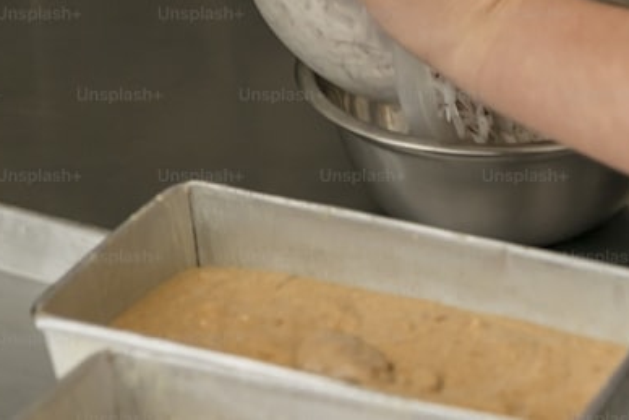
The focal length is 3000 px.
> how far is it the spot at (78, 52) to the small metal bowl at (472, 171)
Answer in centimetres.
39.7 cm.
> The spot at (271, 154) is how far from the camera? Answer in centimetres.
170.6 cm.
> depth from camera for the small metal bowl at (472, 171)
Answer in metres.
1.530 m.
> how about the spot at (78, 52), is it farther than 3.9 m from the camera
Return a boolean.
False
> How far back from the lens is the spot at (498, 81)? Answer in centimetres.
134.9 cm.
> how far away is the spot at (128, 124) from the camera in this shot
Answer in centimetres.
174.2 cm.
